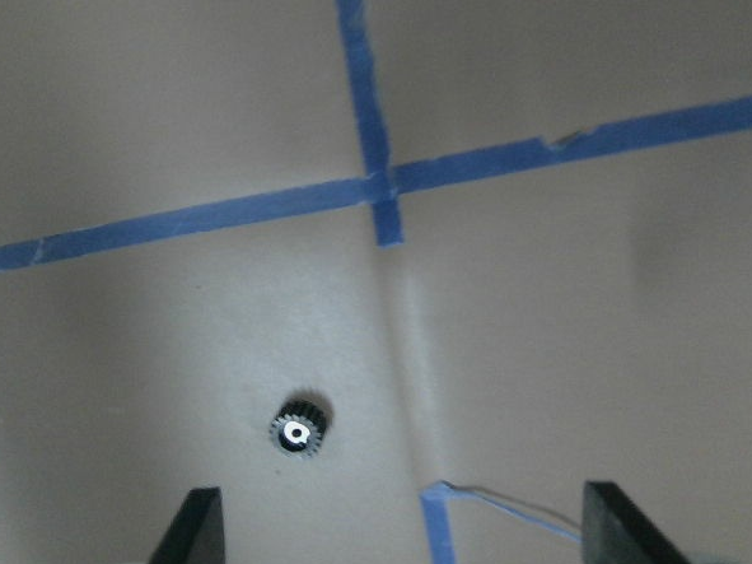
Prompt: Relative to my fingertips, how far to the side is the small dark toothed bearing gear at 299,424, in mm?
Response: 34 millimetres left

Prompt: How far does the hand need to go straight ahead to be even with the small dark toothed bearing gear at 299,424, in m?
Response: 0.074 metres

